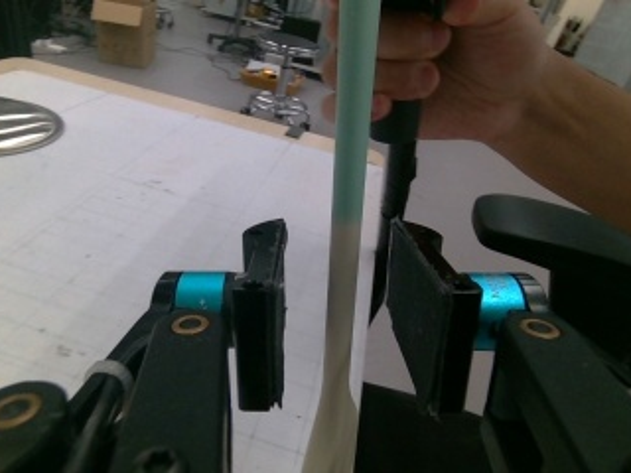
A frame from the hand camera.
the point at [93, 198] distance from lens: 345 mm
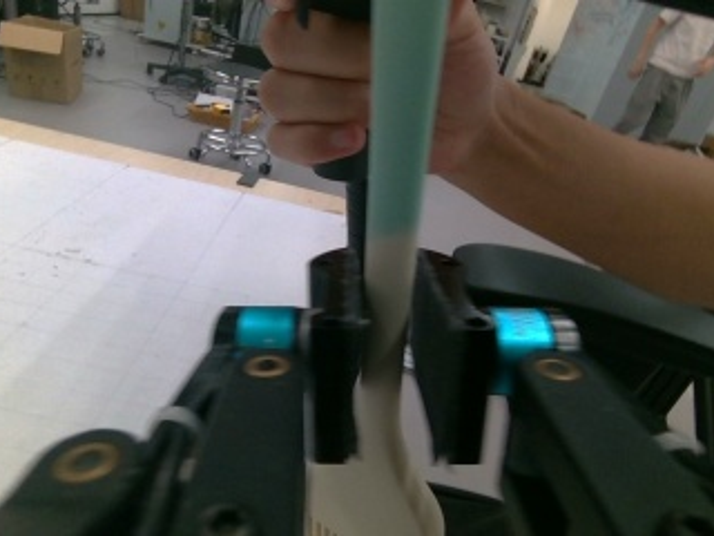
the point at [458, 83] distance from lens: 205 mm
